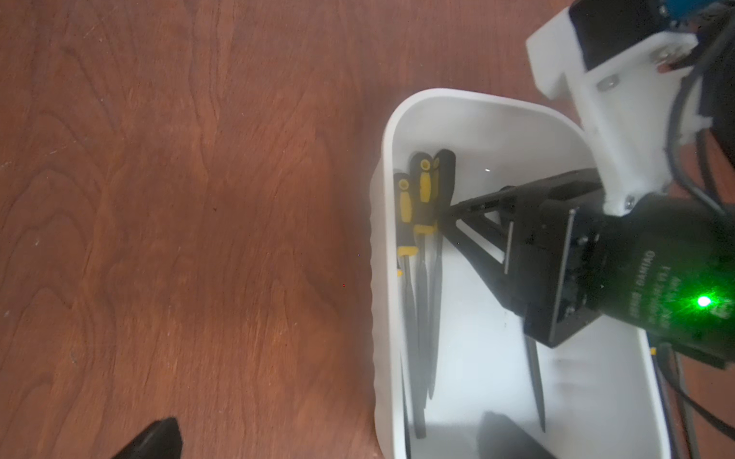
Prompt: Tell me how far into the scene the spot at pixel (201, 394) sits, measured from the camera.
Response: 191 millimetres

Prompt: Tell me how far into the scene the spot at pixel (496, 70) sits, measured from the camera.
Response: 347 millimetres

Prompt: Tell me how far into the scene the spot at pixel (69, 309) sits, measured from the camera.
Response: 182 millimetres

